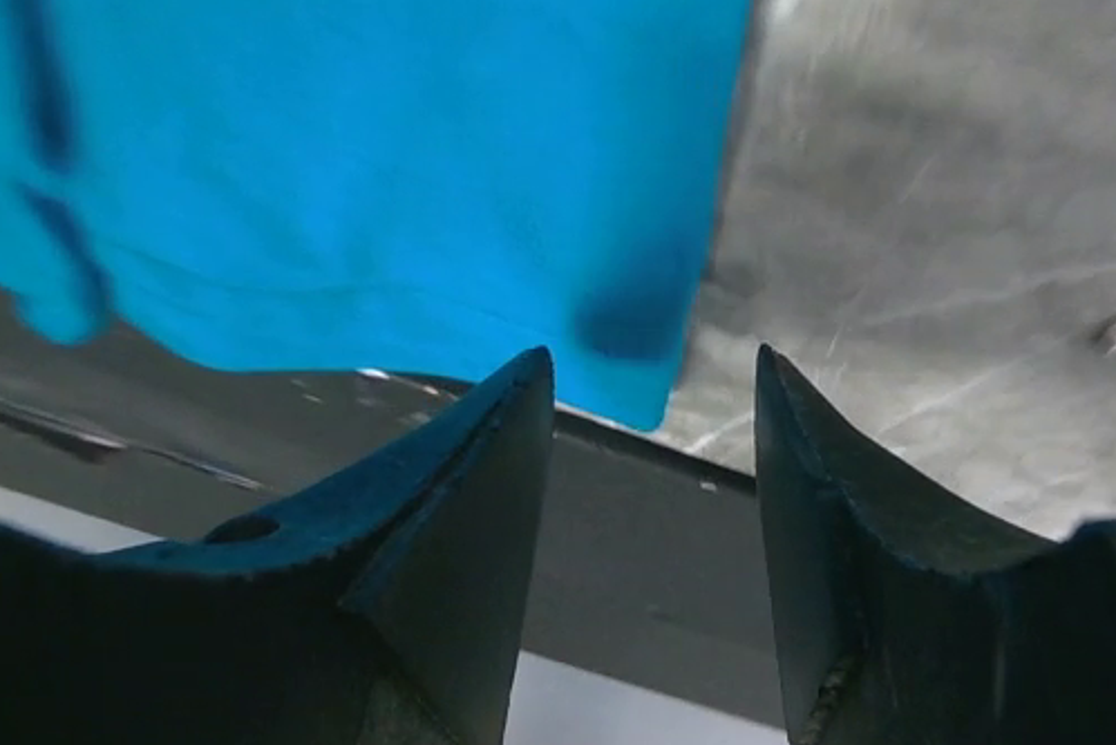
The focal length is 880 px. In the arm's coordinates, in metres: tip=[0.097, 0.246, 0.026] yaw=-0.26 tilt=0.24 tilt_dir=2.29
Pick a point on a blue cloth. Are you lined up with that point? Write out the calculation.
Blue cloth: pixel (347, 32)
Where the gripper would land: (667, 319)
Gap right in the image ≈ -0.048 m
Gap up in the image ≈ 0.052 m
Image right, in the arm's axes = (cos(yaw), sin(yaw)) = (cos(-0.26), sin(-0.26)) = (0.966, -0.257)
Image up, in the arm's axes = (-sin(yaw), cos(yaw)) = (0.257, 0.966)
Move = gap right · image right + gap up · image up = -0.048 · (0.966, -0.257) + 0.052 · (0.257, 0.966) = (-0.033, 0.063) m
New position = tip + move = (0.097, 0.246) + (-0.033, 0.063) = (0.064, 0.309) m
Length of the move = √((-0.033)² + 0.063²) = 0.071 m
Lined up (within 0.02 m)? 0.071 ≥ 0.02, so no
